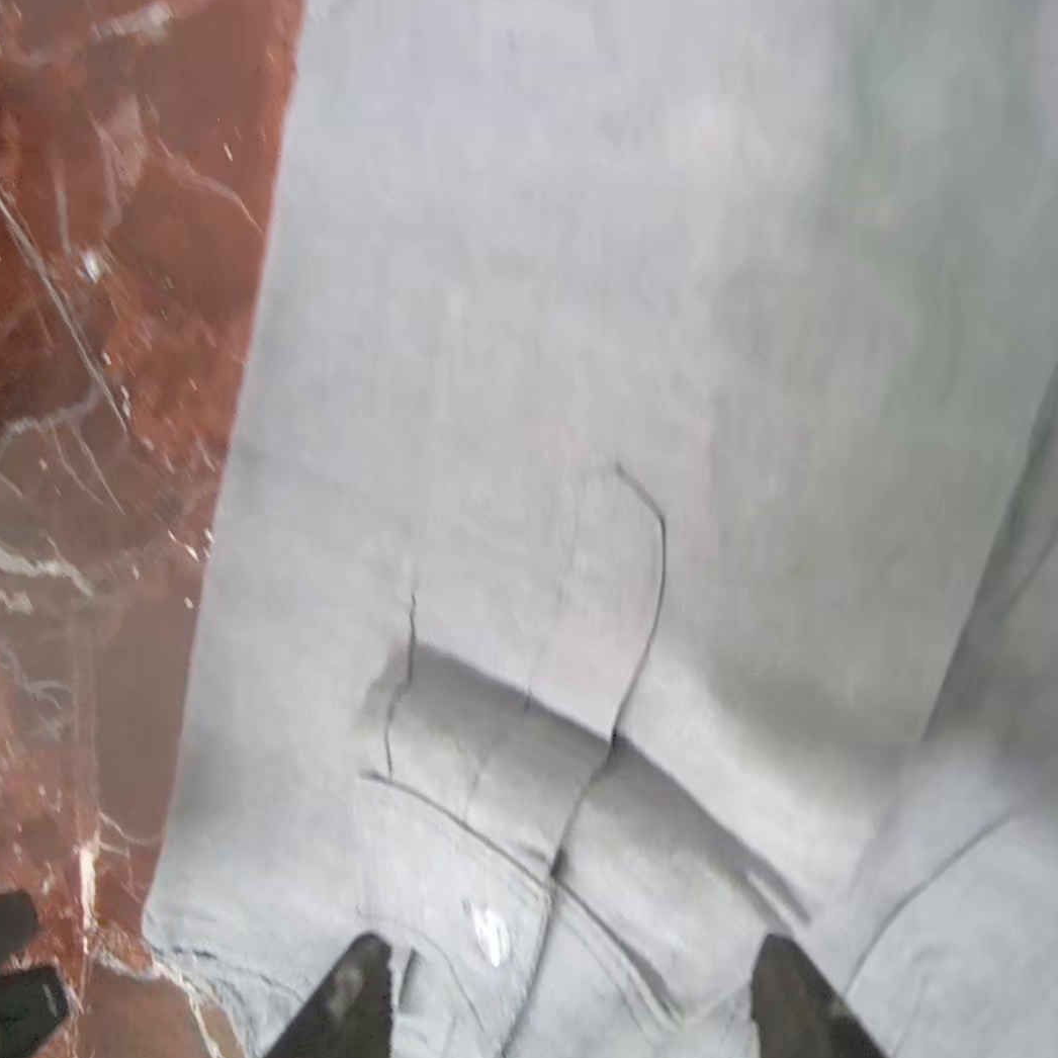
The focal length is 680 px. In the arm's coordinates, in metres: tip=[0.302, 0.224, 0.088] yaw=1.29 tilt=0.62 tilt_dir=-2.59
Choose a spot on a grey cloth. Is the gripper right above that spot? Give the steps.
Grey cloth: pixel (888, 366)
Spot straight below the gripper: (695, 795)
Offset right in the picture ≈ 0.037 m
Offset up in the picture ≈ 0.085 m
Picture right, in the arm's axes = (cos(yaw), sin(yaw)) = (cos(1.29), sin(1.29)) = (0.277, 0.961)
Picture up, in the arm's axes = (-sin(yaw), cos(yaw)) = (-0.961, 0.277)
Move = offset right · picture right + offset up · picture up = 0.037 · (0.277, 0.961) + 0.085 · (-0.961, 0.277) = (-0.071, 0.059) m
Target = tip + move = (0.302, 0.224) + (-0.071, 0.059) = (0.231, 0.283) m
Distance to move = √((-0.071)² + 0.059²) = 0.092 m
Lined up (within 0.02 m)? 0.092 ≥ 0.02, so no
